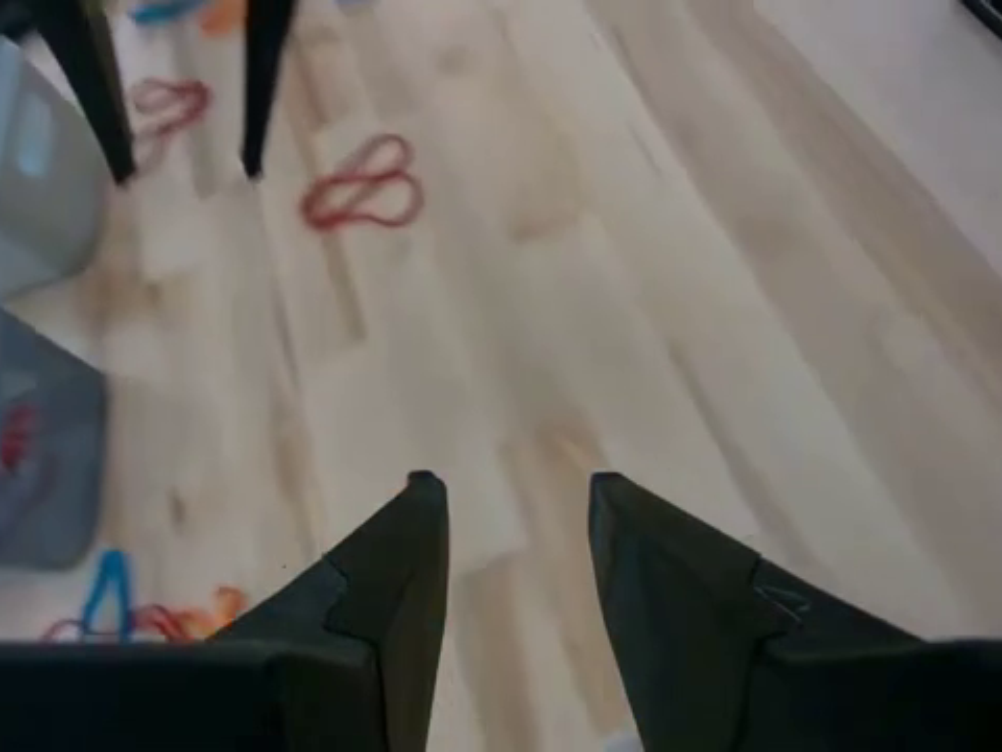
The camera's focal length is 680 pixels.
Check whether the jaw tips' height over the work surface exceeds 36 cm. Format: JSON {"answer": false}
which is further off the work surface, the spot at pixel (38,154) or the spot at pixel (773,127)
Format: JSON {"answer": "spot at pixel (38,154)"}
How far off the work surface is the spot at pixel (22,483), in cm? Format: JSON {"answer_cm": 5.2}
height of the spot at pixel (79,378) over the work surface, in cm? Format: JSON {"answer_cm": 2.1}
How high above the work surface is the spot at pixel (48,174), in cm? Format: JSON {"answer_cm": 4.5}
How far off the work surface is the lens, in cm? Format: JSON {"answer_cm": 28.6}
